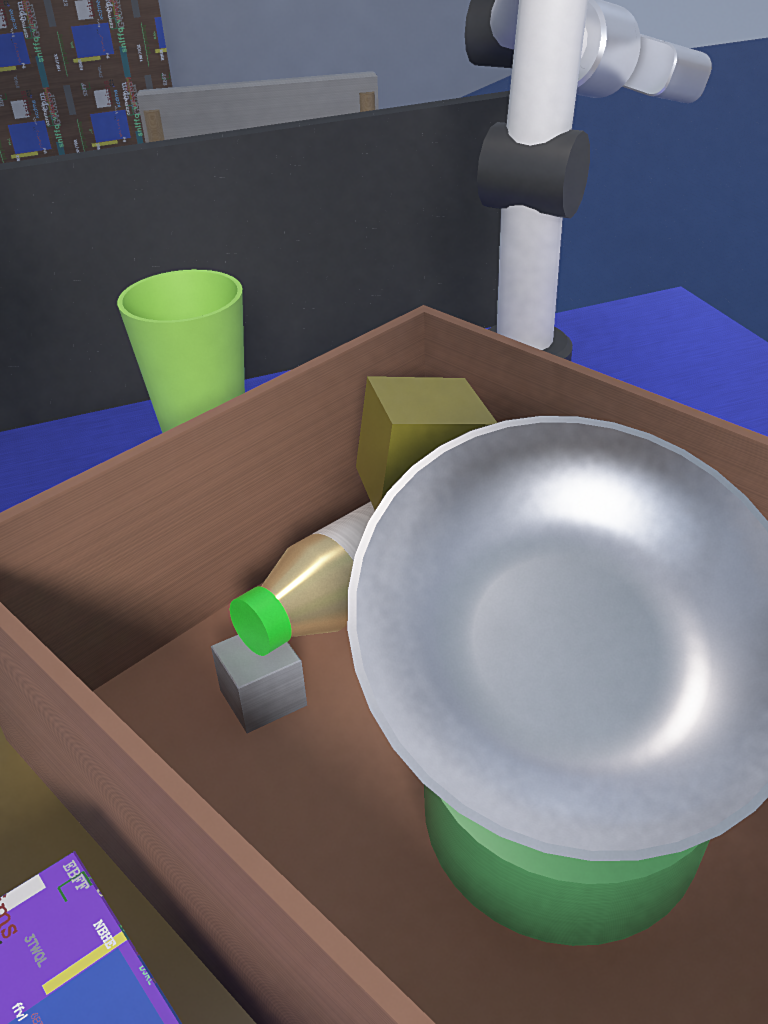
Check: the cup at column 190, row 348 nearer than 300mm to camera? (Y/N) -> N
Depth reading at the cube at column 259, row 682? Tell me briefly. -> Around 439mm.
The cube at column 259, row 682 from the bowl at column 570, row 637, distance? Tell me briefly. -> 155mm
